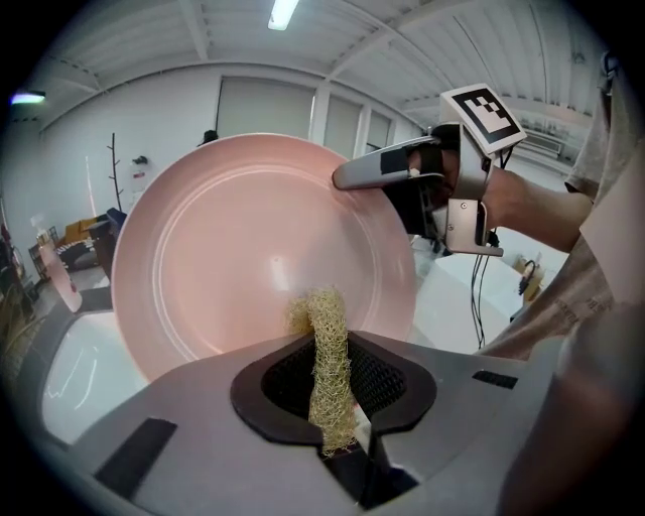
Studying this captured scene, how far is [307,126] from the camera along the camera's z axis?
2202mm

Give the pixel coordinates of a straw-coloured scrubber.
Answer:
(329, 353)

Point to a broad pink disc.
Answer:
(241, 253)

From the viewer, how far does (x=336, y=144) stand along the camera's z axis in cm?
258.3

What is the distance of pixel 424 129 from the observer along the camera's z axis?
9.208ft

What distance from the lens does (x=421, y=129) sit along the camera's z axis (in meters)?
2.951

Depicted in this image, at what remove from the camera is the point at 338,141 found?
2563 millimetres
